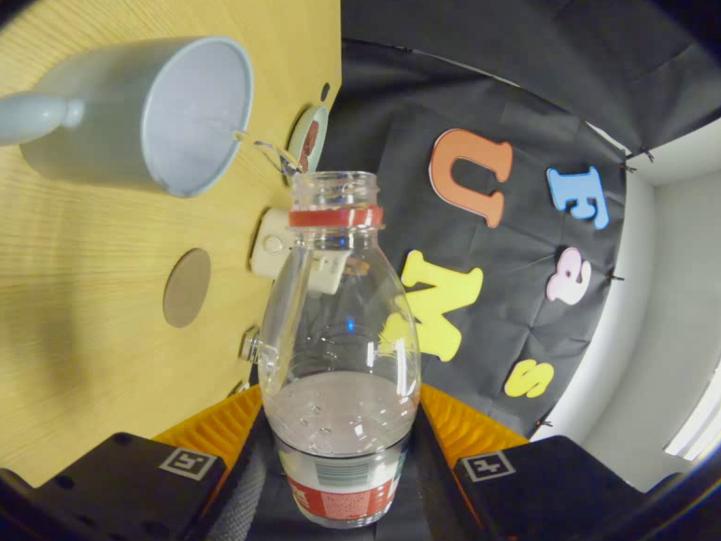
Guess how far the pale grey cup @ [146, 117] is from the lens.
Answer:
It's roughly 7.5 centimetres from the lens.
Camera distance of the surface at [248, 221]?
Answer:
The surface at [248, 221] sits about 49.3 centimetres away.
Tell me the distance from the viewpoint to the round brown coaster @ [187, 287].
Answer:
I'd say 32.0 centimetres.
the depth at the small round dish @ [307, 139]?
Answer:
I'd estimate 56.7 centimetres.
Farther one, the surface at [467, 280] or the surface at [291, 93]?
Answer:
Farther: the surface at [467, 280]
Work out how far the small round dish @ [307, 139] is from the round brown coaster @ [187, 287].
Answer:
Roughly 42.3 centimetres in a straight line.
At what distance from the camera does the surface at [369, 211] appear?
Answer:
Roughly 9.5 centimetres.
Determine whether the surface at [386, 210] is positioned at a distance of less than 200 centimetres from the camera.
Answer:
Yes.
